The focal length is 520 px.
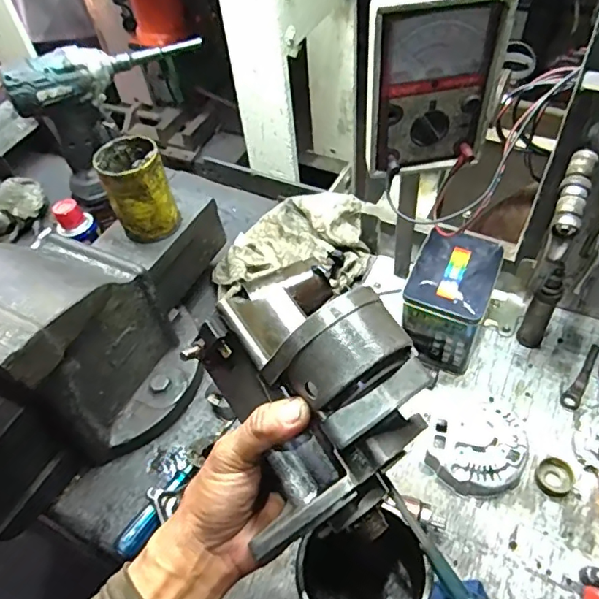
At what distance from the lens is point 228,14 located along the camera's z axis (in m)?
0.840

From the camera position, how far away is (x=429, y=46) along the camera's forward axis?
0.458 meters

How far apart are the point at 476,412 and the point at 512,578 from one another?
0.168 m

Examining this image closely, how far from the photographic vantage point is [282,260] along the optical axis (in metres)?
0.790

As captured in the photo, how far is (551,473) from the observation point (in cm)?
57.9

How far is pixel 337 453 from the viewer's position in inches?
12.05

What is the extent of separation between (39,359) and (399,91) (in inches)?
16.15

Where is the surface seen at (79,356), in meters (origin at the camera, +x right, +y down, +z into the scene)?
(-0.233, 0.061, 0.564)

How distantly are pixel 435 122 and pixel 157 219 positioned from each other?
36.2 cm

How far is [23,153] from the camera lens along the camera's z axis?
1.003 meters

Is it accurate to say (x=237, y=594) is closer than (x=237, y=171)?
Yes

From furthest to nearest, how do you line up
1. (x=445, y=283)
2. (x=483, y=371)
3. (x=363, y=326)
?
(x=483, y=371) → (x=445, y=283) → (x=363, y=326)

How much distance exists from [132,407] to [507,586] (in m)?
0.469

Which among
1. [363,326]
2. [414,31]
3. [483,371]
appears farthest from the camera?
[483,371]

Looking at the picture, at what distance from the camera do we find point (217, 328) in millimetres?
341

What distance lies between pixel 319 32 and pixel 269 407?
102.2 centimetres

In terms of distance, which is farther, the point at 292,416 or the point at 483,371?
the point at 483,371

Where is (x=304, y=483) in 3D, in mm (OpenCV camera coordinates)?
(3, 113, 322)

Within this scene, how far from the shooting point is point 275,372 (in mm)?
322

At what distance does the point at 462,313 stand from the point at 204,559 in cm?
37.5

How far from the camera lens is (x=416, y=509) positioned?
53.8 cm

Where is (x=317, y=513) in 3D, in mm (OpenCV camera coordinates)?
(10, 122, 301)
